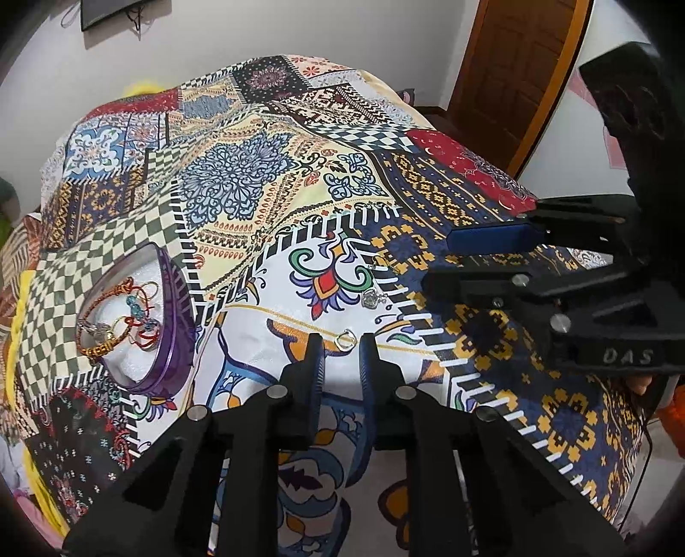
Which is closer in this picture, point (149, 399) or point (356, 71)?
point (149, 399)

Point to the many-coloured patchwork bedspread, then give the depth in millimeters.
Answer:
(240, 180), 214 millimeters

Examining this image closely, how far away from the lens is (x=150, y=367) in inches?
4.42

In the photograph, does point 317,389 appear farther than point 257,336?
No

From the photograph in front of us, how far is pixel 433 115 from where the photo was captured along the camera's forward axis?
1.758 m

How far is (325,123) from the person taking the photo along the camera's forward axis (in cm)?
33.7

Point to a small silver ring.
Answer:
[345,339]

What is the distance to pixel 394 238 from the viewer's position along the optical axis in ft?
0.553

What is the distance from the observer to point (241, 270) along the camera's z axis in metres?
0.164

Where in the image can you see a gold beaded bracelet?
(102, 348)

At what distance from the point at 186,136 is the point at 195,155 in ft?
0.586

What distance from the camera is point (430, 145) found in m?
0.275

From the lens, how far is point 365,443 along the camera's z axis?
0.309ft

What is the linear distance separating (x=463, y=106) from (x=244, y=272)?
2112mm

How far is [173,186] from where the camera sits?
21.2cm

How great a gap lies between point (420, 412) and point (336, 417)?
0.047 m

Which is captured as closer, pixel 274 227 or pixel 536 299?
pixel 536 299

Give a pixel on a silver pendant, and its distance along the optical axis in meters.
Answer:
(370, 298), 0.138 meters

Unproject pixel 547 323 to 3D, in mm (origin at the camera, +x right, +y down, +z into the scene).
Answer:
(65, 15, 64)

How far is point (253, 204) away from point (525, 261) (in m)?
0.219

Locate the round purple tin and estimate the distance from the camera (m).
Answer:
(171, 343), 0.123 m

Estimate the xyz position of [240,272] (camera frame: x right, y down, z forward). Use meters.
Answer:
(-0.067, -0.002, 0.163)
